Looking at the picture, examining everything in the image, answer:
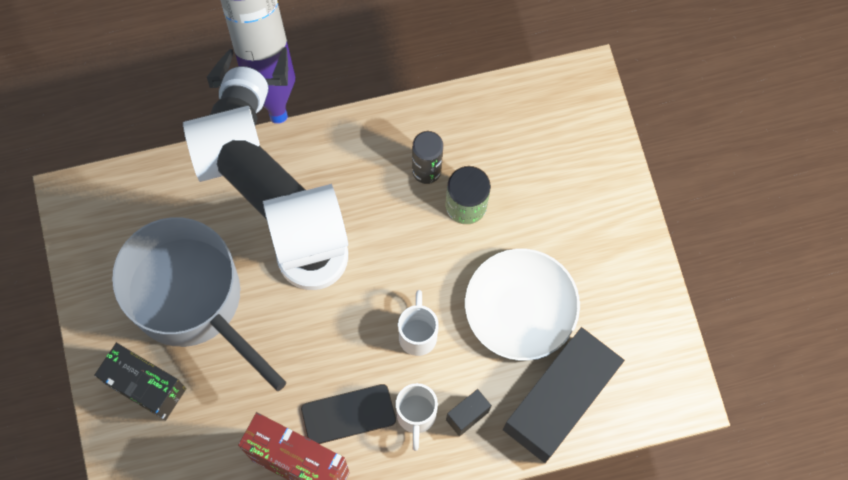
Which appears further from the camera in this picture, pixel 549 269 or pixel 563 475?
pixel 563 475

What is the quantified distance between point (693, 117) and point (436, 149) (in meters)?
1.025

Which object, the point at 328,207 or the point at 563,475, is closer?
the point at 328,207

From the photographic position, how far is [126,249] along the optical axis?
7.315 ft

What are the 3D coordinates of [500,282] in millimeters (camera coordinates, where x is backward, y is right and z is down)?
(-2318, 133, 74)

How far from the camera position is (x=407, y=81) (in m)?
3.087

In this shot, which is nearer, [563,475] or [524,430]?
[524,430]

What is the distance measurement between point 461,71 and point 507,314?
0.948 metres

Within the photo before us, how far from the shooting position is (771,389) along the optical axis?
2.896 metres

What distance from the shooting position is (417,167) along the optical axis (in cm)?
230.4

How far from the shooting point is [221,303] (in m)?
2.304

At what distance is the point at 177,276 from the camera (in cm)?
231.6

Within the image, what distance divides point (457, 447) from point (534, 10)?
128.1cm

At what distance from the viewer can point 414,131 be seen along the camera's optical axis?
240.2 centimetres

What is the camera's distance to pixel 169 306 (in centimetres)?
230.1

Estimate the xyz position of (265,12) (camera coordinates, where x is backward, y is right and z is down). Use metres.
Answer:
(-2.135, -0.254, -0.364)

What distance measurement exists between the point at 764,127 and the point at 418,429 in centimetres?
132.7

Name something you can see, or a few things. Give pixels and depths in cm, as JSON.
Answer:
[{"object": "mug", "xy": [416, 410], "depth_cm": 225.6}, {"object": "box", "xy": [563, 395], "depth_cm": 217.7}]
